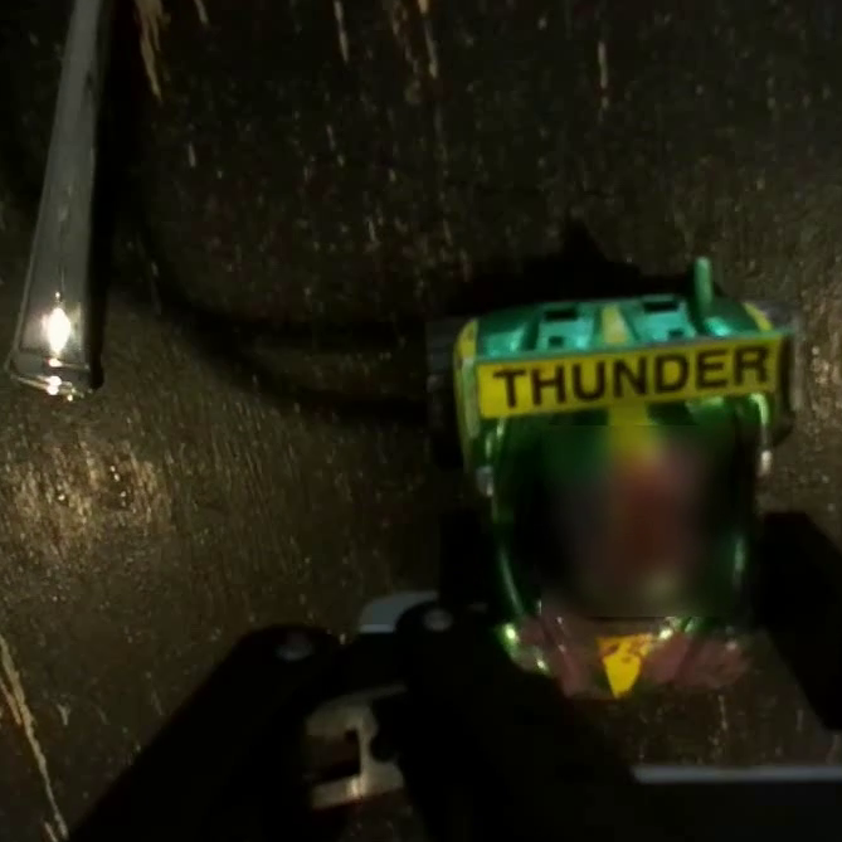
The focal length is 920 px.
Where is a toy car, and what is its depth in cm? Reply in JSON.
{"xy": [623, 394], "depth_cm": 14.4}
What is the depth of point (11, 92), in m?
0.18
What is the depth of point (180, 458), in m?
0.20
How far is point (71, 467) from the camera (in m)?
0.20
